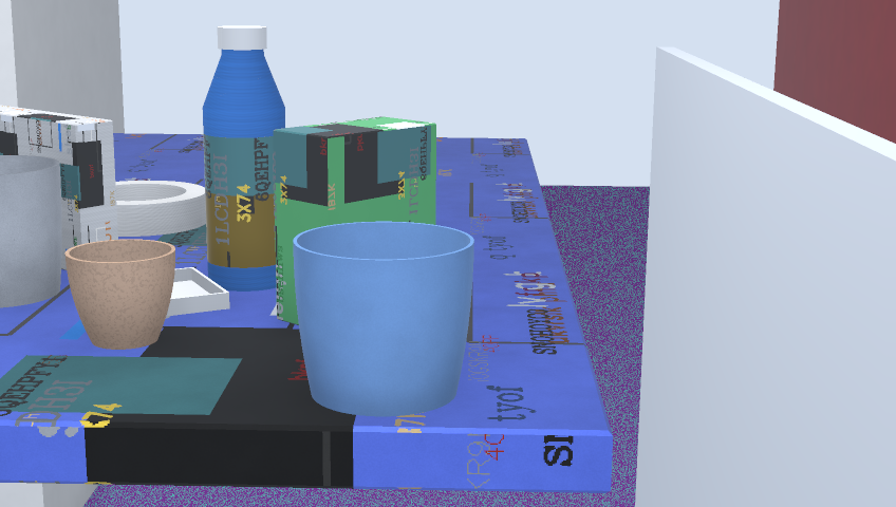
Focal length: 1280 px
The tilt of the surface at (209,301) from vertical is 0°.
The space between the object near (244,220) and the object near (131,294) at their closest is 8.5 centimetres.
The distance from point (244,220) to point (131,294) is 13.7 centimetres.
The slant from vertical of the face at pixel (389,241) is 1°.
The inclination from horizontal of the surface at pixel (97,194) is 90°.
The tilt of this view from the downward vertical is 77°.
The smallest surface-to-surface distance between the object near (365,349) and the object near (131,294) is 9.5 centimetres.
